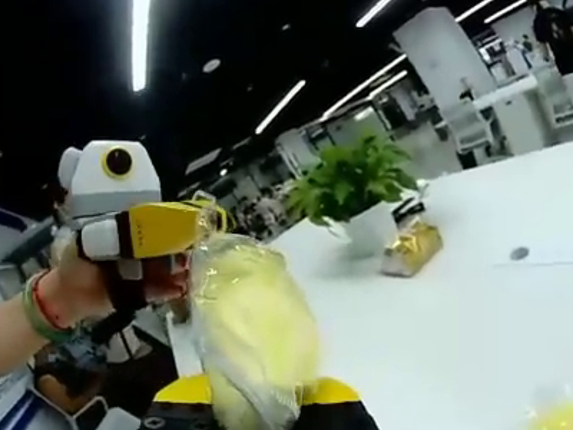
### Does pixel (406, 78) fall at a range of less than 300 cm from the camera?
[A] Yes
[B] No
B

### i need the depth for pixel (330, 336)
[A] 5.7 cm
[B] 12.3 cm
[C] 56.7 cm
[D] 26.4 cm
C

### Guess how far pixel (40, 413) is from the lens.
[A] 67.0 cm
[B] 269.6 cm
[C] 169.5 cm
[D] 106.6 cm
D

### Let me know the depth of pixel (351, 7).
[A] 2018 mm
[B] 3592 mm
B

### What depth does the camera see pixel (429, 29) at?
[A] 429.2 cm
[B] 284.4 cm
A

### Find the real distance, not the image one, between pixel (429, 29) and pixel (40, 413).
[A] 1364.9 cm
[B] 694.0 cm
B

